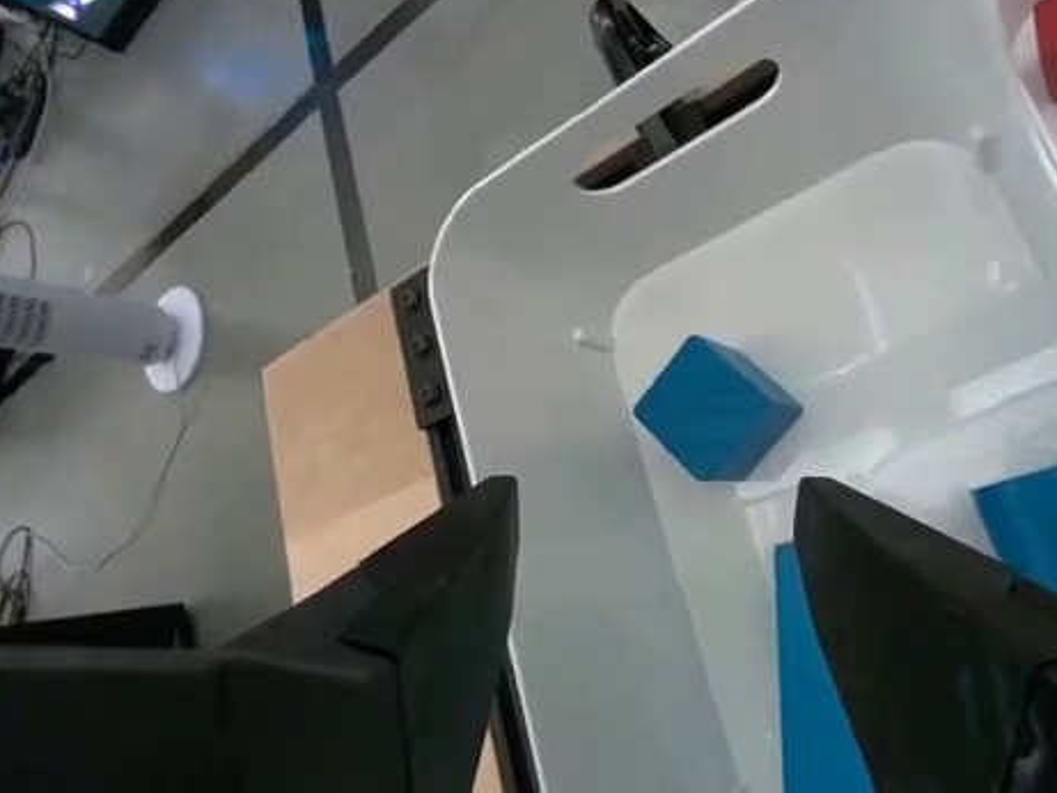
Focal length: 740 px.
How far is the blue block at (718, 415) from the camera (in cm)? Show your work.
True span ≈ 3.9 cm
Endpoints: (664, 369), (765, 455)
Span in the image = √((765 − 664)² + (455 − 369)²) = 133 px
Distance from the camera = focal length × true span / span in the image = 740 × 3.9 / 133 = 21.7 cm
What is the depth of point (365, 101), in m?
1.72
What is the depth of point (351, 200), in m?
1.71
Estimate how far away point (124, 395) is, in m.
2.19
